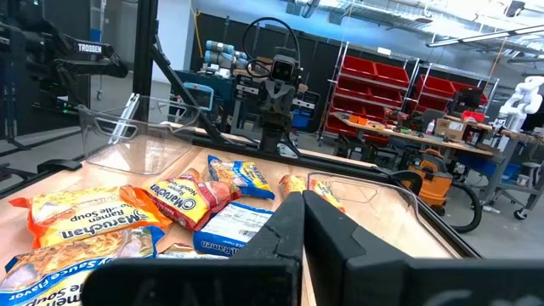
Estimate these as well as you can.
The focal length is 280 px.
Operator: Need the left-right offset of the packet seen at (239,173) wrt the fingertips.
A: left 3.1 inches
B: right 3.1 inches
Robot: A
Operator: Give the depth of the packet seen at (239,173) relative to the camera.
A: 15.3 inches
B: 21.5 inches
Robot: B
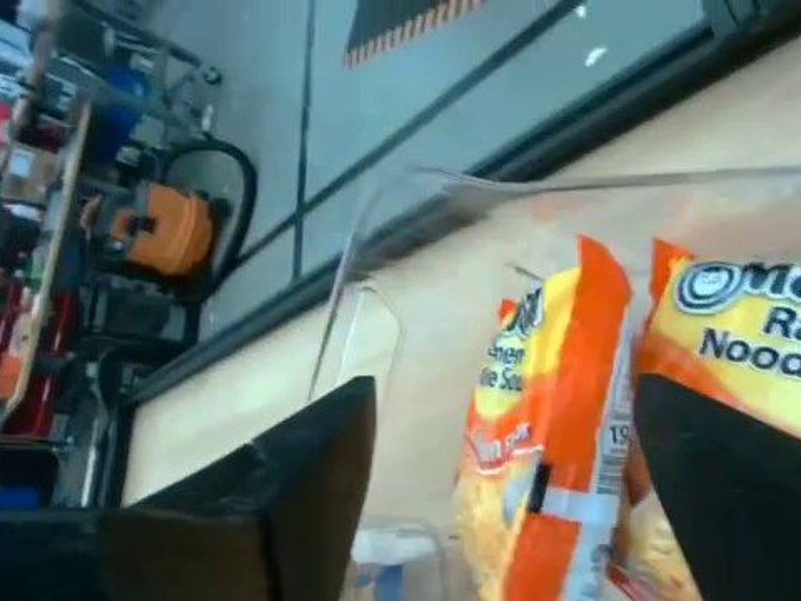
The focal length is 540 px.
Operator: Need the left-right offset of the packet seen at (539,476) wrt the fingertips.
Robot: right 0.4 inches
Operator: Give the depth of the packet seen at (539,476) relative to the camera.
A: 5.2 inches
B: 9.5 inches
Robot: A
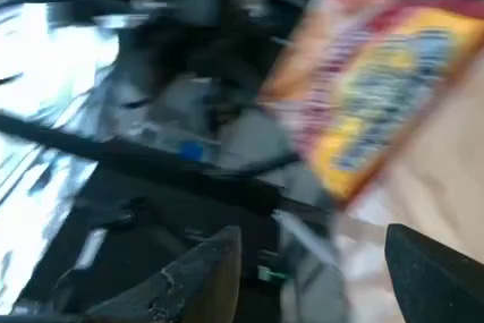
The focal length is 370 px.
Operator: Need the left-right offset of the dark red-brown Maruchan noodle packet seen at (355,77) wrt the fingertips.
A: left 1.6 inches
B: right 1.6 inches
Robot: B
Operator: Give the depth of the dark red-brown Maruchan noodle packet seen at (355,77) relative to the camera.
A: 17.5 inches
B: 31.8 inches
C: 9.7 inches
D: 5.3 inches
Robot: C
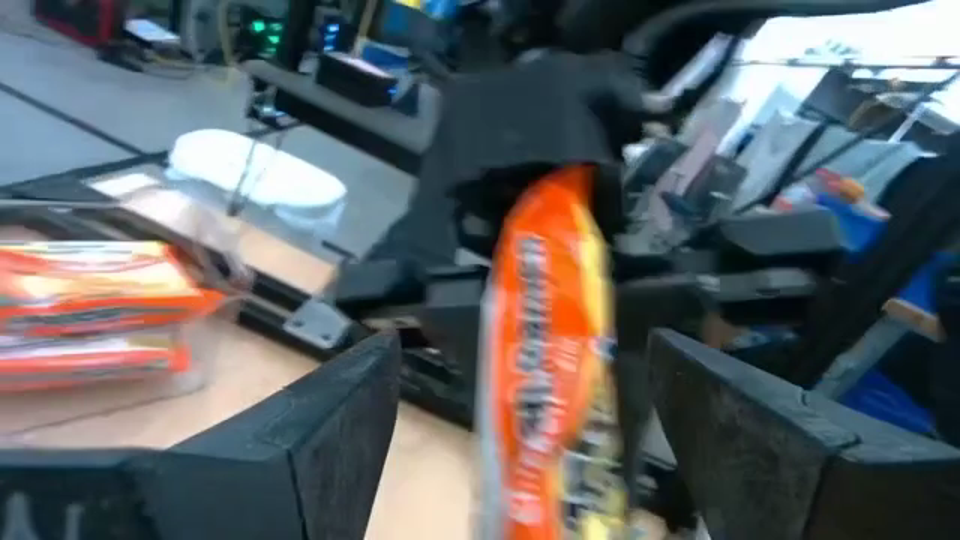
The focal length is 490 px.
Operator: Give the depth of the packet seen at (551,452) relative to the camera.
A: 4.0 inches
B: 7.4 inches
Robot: A
